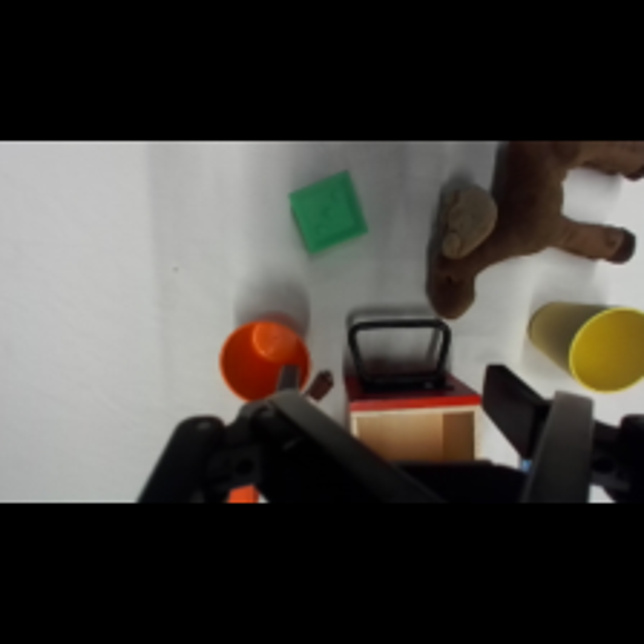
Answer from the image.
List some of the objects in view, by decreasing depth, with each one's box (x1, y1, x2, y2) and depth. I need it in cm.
- small brown object: [305, 371, 334, 402]; 39.0 cm
- orange plastic object: [221, 322, 310, 402]; 38.0 cm
- yellow cup: [529, 302, 644, 394]; 35.3 cm
- brown stuffed animal: [428, 141, 644, 319]; 31.0 cm
- green block: [290, 172, 368, 253]; 30.9 cm

